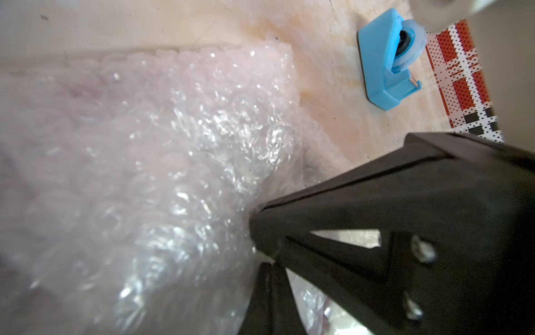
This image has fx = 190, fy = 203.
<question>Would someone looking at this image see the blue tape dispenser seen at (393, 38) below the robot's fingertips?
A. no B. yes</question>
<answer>A.</answer>
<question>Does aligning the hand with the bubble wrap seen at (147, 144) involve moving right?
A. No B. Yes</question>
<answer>A.</answer>
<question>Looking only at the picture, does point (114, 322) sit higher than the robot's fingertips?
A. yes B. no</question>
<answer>B.</answer>
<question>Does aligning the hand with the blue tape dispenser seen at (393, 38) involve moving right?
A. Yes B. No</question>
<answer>A.</answer>
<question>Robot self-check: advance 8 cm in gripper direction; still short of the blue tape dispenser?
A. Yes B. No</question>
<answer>A.</answer>
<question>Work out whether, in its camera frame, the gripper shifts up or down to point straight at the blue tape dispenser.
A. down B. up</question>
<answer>B.</answer>
